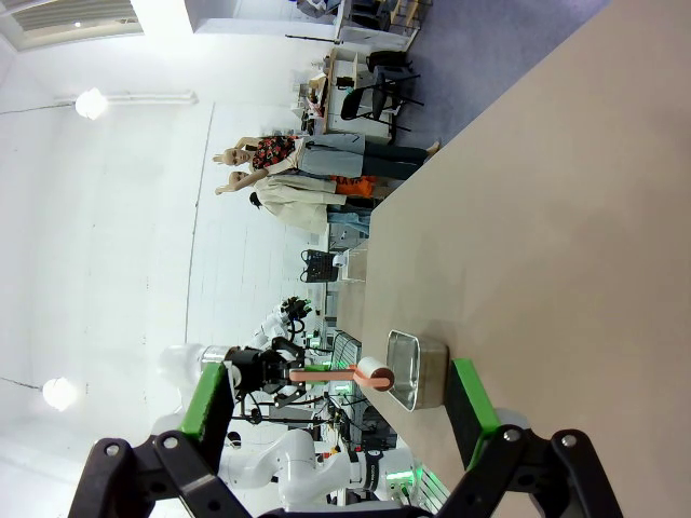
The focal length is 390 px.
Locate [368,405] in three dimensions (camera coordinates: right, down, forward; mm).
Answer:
(126, 791, 2155)

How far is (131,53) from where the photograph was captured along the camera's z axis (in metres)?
3.23

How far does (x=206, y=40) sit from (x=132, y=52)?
861mm

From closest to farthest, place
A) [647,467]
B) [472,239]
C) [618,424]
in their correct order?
1. [647,467]
2. [618,424]
3. [472,239]

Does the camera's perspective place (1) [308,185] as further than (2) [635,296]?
Yes

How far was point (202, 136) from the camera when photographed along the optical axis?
4.08 meters

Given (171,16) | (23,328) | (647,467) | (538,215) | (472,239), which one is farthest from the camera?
(23,328)

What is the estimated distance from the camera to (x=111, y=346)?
3.59 m

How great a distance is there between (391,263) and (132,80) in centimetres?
426.7

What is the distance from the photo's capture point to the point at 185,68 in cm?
362.1

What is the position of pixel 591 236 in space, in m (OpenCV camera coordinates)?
(0.234, -0.030, 0.323)

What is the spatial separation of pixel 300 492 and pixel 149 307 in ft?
11.25

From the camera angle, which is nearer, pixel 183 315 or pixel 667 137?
pixel 667 137

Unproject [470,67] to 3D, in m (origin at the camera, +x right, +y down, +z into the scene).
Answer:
(0.857, -1.392, 2.377)

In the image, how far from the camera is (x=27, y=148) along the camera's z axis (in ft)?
11.65

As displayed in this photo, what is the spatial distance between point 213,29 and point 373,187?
224.6 cm

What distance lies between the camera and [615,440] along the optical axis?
25.5 centimetres

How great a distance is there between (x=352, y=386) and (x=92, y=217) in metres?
3.48

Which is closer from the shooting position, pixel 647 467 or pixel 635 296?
pixel 647 467

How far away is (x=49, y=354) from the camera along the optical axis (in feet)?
11.14

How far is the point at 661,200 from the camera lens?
23.7 centimetres

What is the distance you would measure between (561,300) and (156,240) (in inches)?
163.59

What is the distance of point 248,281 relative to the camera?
13.061 ft
